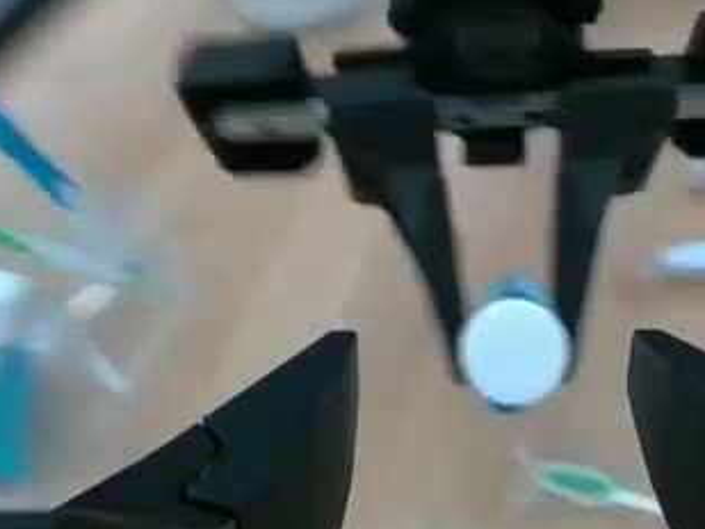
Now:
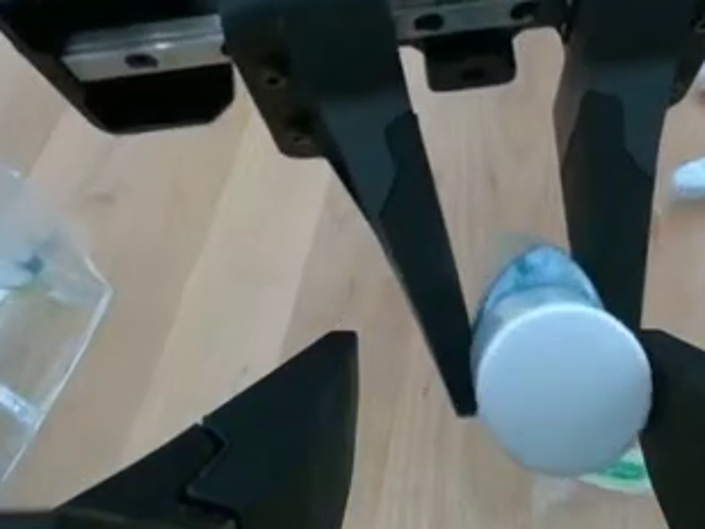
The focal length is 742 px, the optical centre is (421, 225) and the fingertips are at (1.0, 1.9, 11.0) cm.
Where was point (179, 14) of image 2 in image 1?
[292, 97]
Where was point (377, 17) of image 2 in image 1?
[428, 115]
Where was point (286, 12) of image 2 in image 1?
[369, 108]
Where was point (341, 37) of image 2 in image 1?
[402, 126]
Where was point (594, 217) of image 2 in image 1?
[559, 259]
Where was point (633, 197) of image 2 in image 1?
[581, 247]
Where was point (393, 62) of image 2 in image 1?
[432, 145]
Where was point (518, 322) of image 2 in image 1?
[487, 311]
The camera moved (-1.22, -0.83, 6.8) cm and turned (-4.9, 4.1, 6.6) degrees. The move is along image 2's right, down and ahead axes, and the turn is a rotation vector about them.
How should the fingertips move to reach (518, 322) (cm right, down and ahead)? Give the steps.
Same point in image 1: (487, 311)
Lens distortion: small
Without the rotation = (487, 311) rotated by (4.9, -4.1, -6.6) degrees = (439, 242)
Shift in y = 242 − 322 = -80 px
Pixels from centre = 242 − 225 = 17 px
Depth = (focal length × move down − pixels from centre × move ahead) / shift = (742 × (-0.83) − 17 × 6.8) / (-80) = (-615.86 − 115.6) / (-80) = -731.46 / (-80) = 9.1 cm
Right of the camera = (x − centre x) × depth / focal length = (518 − 421) × 9.1 / 742 = 1.2 cm
Down from the camera = (y − centre y) × depth / focal length = (322 − 225) × 9.1 / 742 = 1.2 cm
Offset = (right, down, depth) − fingertips = (1.2, 1.2, 9.1) − (1.0, 1.9, 11.0) = (0.2, -0.7, -1.9) cm
Would closing now pinch that exact spot? maybe
